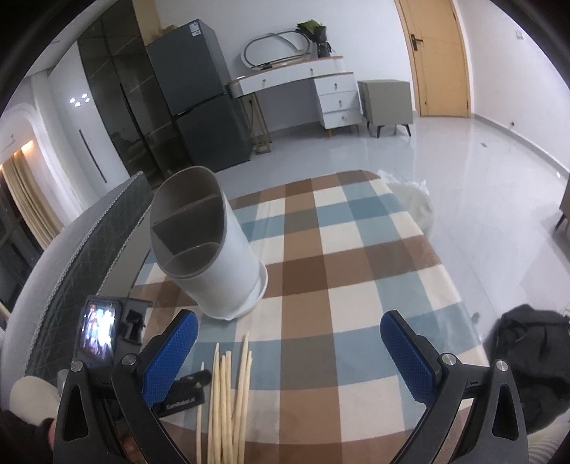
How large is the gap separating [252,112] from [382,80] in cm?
126.3

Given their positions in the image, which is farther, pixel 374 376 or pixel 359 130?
pixel 359 130

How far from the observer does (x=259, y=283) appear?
29.8 centimetres

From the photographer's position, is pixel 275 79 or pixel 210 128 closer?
pixel 275 79

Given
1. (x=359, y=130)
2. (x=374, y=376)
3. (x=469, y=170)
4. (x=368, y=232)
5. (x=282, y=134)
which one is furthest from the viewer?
(x=282, y=134)

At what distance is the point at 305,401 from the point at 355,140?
1808 mm

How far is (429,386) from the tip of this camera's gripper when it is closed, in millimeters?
89

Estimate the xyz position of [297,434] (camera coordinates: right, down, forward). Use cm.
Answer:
(0.7, 18.9, 16.4)

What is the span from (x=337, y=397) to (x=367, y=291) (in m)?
0.138

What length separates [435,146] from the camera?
1253 mm

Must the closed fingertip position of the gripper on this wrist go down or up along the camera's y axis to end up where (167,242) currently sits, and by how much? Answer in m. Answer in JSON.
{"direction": "up", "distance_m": 0.044}

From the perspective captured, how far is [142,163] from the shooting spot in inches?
67.70

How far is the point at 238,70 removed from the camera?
5.142 ft

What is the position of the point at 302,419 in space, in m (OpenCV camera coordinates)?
(0.013, 0.175, 0.175)

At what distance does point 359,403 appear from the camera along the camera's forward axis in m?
0.173

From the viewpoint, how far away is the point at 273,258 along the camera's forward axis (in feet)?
1.160

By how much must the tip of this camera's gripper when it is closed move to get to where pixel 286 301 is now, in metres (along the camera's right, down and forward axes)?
(-0.007, 0.035, 0.160)

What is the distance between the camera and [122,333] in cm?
12.9

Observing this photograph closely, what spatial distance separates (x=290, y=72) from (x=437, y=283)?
1.774 m

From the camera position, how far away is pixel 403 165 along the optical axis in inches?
45.16

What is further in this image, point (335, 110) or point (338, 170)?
point (335, 110)

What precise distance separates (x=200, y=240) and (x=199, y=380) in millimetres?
176

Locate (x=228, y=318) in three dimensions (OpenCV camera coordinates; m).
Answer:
(-0.083, 0.094, 0.274)

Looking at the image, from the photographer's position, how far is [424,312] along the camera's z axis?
221mm

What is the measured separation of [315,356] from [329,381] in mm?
35

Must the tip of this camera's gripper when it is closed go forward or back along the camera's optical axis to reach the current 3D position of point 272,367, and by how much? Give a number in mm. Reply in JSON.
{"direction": "forward", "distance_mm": 98}

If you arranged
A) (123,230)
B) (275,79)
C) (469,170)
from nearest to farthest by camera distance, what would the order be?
(123,230) < (469,170) < (275,79)
